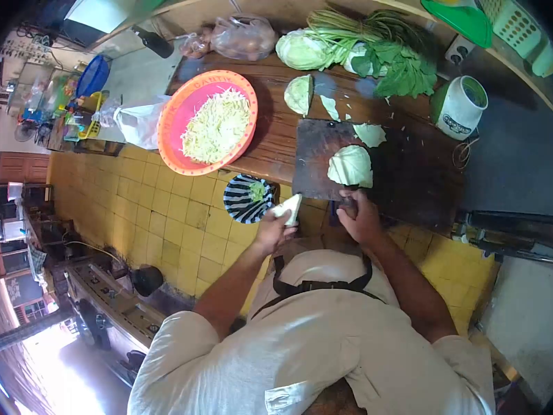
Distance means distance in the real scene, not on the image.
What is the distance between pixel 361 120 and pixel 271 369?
0.661 m

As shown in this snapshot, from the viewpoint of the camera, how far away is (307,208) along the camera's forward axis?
4.465 ft

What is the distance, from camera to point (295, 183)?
62.8cm

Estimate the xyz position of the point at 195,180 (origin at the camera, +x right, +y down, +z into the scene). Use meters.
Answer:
(-0.652, -0.220, 1.626)

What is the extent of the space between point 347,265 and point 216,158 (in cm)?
46.9

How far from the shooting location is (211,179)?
157.6 cm

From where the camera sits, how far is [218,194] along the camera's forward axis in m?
1.569

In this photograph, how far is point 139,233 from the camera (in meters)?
1.822

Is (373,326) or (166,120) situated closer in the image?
(373,326)

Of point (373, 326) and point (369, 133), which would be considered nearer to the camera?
point (373, 326)

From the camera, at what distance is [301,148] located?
2.013 feet

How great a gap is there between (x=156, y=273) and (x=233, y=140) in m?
1.850

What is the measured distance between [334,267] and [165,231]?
5.769ft

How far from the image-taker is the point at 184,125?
2.082 ft

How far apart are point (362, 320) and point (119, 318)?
1512mm

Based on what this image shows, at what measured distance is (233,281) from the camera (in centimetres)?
42.3

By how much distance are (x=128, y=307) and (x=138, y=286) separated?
699 mm

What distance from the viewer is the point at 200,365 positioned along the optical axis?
0.179 m

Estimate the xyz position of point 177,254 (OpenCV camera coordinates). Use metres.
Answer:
(-0.878, 0.413, 1.714)

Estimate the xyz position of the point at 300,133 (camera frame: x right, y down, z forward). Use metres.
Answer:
(0.072, -0.223, 0.613)
